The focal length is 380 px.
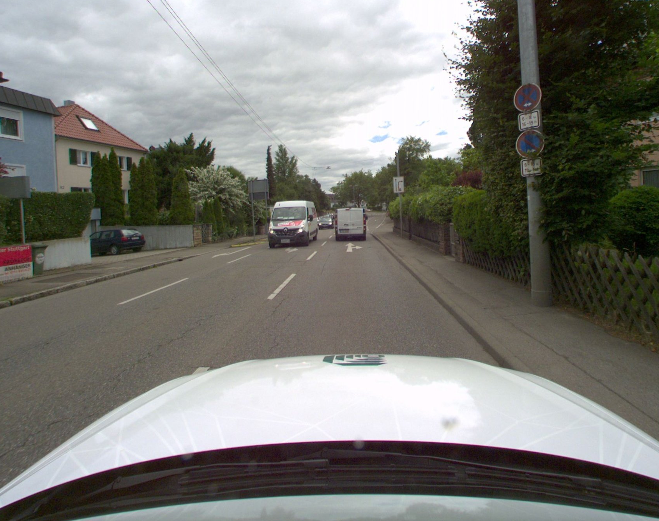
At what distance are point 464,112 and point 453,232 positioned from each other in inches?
180

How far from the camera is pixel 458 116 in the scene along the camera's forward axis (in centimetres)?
601

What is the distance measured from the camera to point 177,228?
72.3ft

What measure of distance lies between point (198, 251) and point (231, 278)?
36.0 feet

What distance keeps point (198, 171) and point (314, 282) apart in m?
23.6

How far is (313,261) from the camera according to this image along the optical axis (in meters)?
12.6

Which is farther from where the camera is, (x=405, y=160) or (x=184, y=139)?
(x=405, y=160)

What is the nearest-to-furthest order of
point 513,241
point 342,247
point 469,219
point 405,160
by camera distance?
point 513,241 < point 469,219 < point 342,247 < point 405,160

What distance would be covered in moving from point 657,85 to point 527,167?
6.34ft

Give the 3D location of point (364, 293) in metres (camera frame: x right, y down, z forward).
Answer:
(0.69, 0.58, 7.24)

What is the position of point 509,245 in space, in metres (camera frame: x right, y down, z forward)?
(3.22, -0.27, 6.56)

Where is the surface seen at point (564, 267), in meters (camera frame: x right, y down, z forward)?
(3.33, 0.09, 5.22)

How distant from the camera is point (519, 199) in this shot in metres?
5.48

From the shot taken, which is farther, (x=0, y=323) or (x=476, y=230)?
(x=476, y=230)

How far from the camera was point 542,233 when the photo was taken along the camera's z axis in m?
5.26

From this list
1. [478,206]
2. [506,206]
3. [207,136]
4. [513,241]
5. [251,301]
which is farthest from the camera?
[207,136]

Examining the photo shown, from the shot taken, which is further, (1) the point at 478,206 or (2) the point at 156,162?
(2) the point at 156,162

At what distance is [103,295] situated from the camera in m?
8.66

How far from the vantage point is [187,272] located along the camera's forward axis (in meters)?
11.5

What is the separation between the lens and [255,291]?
781 cm

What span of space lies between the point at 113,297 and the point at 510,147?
26.1 feet

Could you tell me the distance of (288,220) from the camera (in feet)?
64.6

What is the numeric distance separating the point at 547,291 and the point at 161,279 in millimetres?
8750
